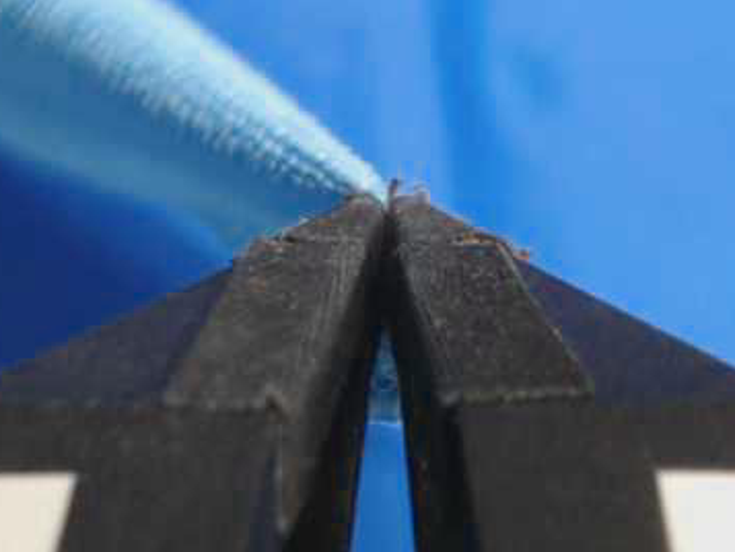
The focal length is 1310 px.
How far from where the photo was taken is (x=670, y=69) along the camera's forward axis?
0.33m

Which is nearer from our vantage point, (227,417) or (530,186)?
(227,417)

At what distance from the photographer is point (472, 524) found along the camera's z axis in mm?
90

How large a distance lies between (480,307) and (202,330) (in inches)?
0.98

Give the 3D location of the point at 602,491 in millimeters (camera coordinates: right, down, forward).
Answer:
(16, 14, 89)

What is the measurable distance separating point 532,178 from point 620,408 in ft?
0.75

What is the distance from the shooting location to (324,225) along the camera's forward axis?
0.486ft

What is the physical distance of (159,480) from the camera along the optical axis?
88mm

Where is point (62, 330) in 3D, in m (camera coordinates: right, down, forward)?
(-0.069, 0.012, 0.301)

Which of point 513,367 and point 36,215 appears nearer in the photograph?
point 513,367

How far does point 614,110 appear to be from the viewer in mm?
324

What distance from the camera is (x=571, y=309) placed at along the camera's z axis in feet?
0.38

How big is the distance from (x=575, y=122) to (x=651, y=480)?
0.24m

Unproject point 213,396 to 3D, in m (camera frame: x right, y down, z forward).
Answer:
(-0.011, 0.009, 0.096)

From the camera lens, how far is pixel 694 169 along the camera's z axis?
1.047ft

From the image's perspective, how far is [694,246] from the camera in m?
0.31

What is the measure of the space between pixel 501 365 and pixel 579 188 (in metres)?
0.22

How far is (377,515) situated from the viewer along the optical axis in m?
0.28

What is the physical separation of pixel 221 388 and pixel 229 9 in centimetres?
24.4

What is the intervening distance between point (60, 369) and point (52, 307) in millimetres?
208

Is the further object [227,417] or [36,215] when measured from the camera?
[36,215]
